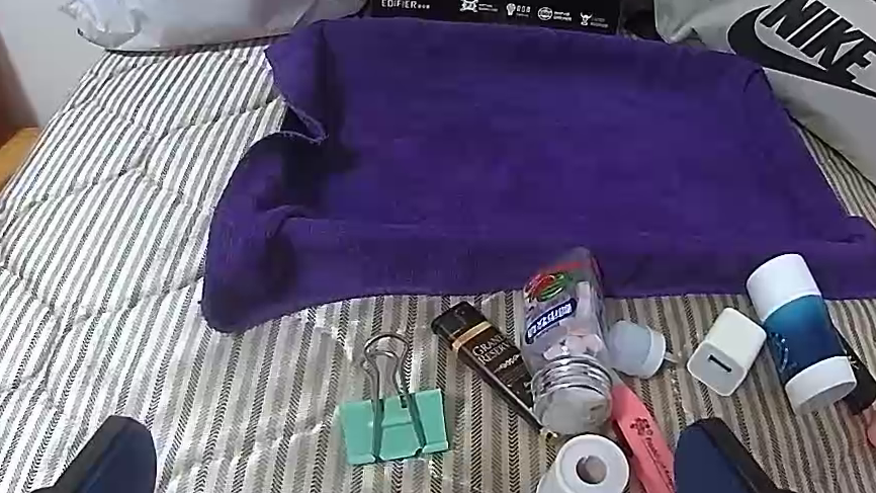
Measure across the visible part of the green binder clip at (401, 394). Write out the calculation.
Actual size ~ 3.9 cm
Edges: (342, 403), (438, 389)
Size in pixels = sqrt((438 - 342)**2 + (403 - 389)**2) = 97 px
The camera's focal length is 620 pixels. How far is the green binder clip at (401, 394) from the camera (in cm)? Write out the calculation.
Depth = focal length * actual size / size in pixels = 620 * 3.9 / 97 = 24.9 cm
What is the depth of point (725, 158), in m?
0.387
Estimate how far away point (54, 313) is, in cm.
28.7
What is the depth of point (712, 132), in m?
0.408
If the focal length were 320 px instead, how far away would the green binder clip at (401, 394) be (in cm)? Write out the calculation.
Depth = focal length * actual size / size in pixels = 320 * 3.9 / 97 = 12.9 cm
